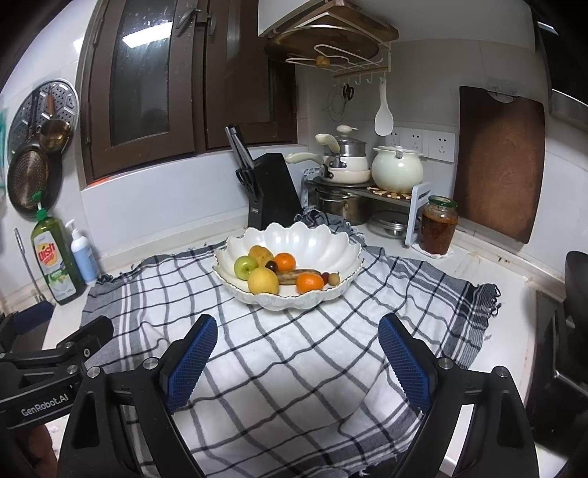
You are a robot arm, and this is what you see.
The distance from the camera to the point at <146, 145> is 0.49m.
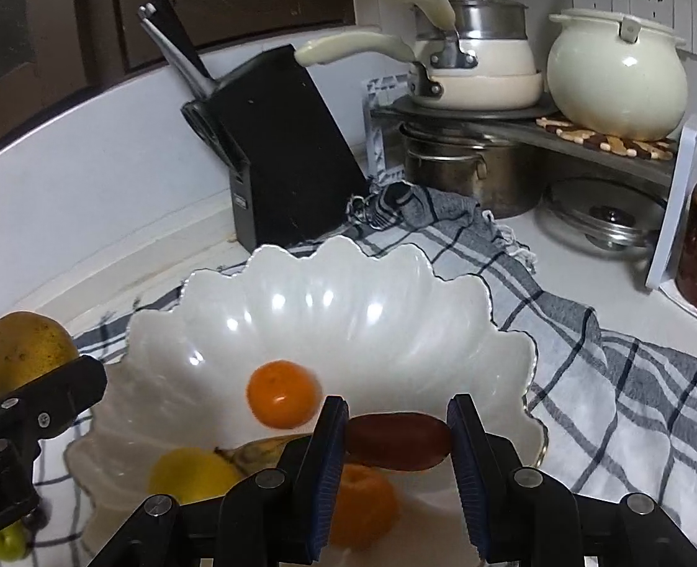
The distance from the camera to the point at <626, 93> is 0.25m.
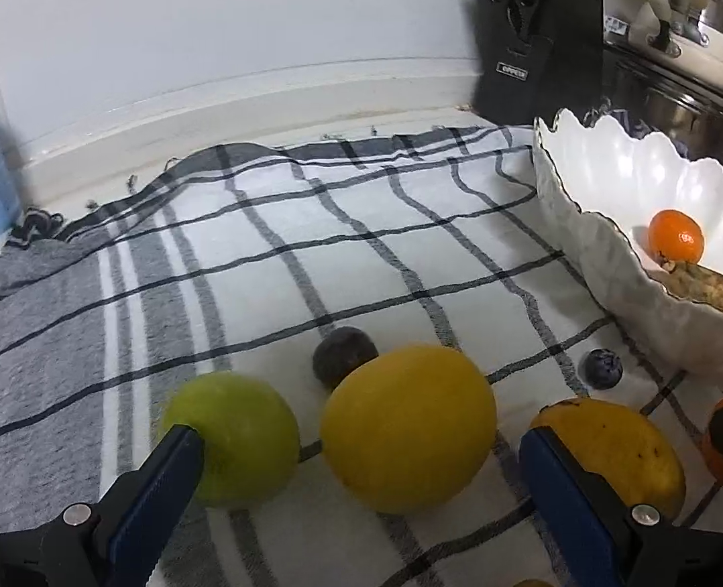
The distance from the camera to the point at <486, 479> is 0.15m.
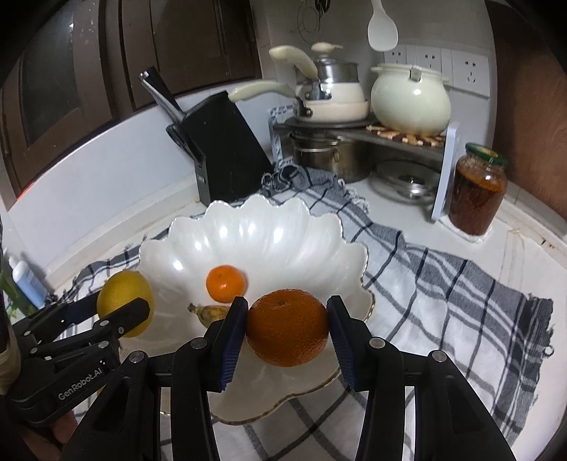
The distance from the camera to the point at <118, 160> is 0.34m.
